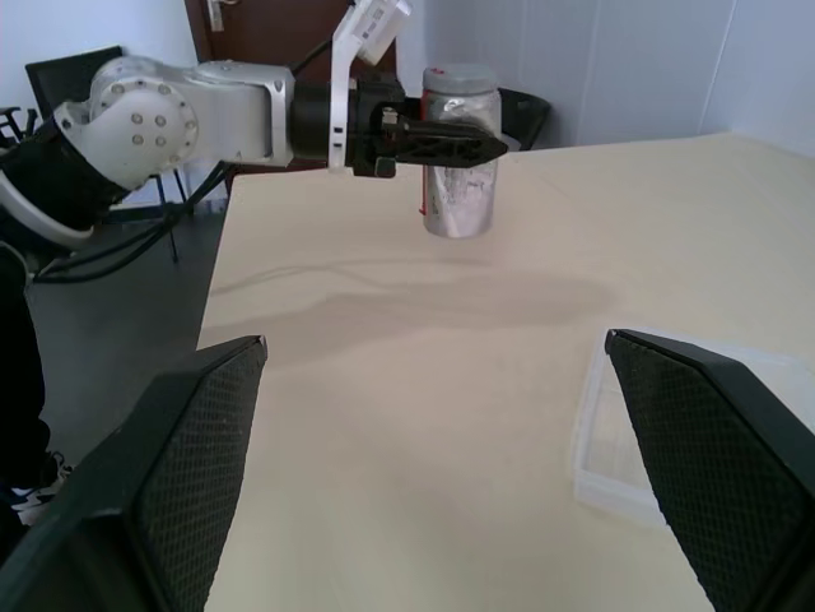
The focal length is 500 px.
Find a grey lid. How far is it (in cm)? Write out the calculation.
Location: (460, 79)
Edge pixels: (424, 79), (497, 79)
Size in the image = 497 − 424 = 73 px
True size ≈ 4.7 cm
Distance from the camera = focal length × true size / size in the image = 500 × 4.7 / 73 = 32.2 cm
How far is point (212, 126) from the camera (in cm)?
29.7
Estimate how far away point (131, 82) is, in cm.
27.0
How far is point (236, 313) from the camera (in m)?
0.395
